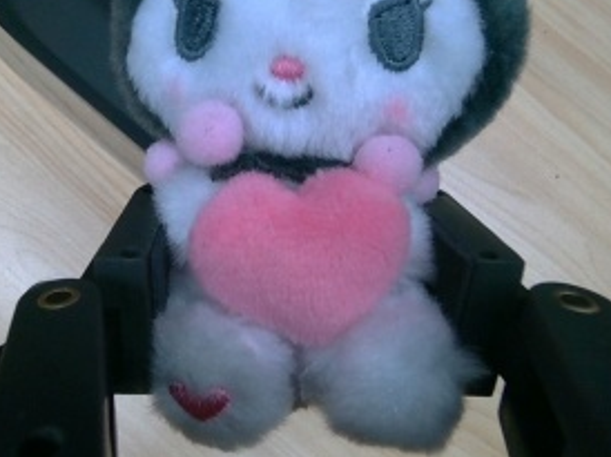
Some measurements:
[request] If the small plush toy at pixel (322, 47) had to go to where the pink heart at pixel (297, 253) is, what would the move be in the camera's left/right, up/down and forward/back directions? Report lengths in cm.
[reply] 0.4 left, then 3.1 down, then 0.1 back
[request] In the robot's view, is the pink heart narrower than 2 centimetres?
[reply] nope
